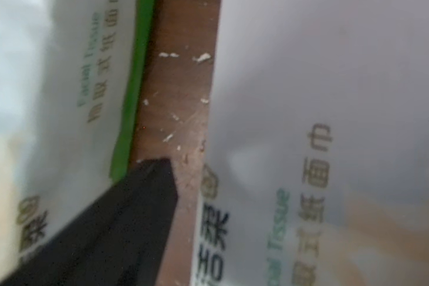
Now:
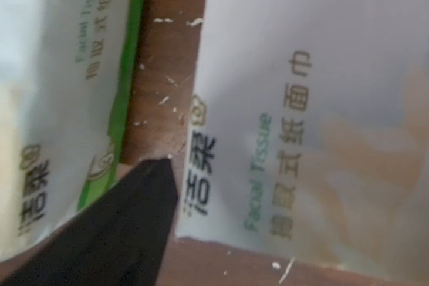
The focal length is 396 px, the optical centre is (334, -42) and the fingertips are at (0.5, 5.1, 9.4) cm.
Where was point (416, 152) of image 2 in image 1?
out of view
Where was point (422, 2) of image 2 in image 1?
out of view
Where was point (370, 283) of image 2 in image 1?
out of view
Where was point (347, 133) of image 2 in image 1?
[371, 210]
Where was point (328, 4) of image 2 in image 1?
[346, 68]
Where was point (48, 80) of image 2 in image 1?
[48, 129]
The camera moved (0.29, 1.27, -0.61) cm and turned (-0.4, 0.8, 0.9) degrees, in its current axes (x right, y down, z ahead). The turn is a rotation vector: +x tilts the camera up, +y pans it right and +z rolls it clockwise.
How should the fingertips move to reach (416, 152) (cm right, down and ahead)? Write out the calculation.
Same point in image 1: out of view, so can't triangulate
Estimated depth ≈ 10.0 cm
Right of the camera ≈ 2.1 cm
Down from the camera ≈ 4.6 cm
From the fingertips = (right, down, depth) - fingertips = (2.1, 4.6, 10.0) - (0.5, 5.1, 9.4) = (1.6, -0.5, 0.6) cm
Would closing now pinch that exact spot? maybe
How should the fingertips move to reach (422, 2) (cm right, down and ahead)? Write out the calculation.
Same point in image 1: out of view, so can't triangulate
Estimated depth ≈ 10.0 cm
Right of the camera = (x - centre x) * depth / focal length = (422 - 334) * 10.0 / 396 = 2.2 cm
Down from the camera = (y - centre y) * depth / focal length = (2 - (-42)) * 10.0 / 396 = 1.1 cm
From the fingertips = (right, down, depth) - fingertips = (2.2, 1.1, 10.0) - (0.5, 5.1, 9.4) = (1.7, -4.0, 0.6) cm
Would closing now pinch that exact spot? no
